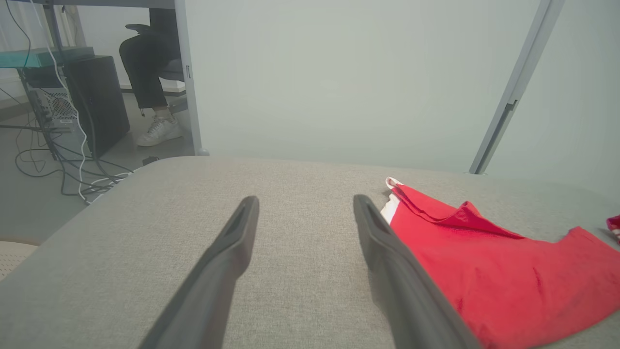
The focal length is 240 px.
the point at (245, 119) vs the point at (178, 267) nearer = The point at (178, 267)
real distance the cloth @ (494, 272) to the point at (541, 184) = 44.8 cm
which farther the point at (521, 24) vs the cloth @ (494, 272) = The point at (521, 24)
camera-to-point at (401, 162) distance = 84.8 cm
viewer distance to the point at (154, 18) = 130.4 cm
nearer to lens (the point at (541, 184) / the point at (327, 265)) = The point at (327, 265)
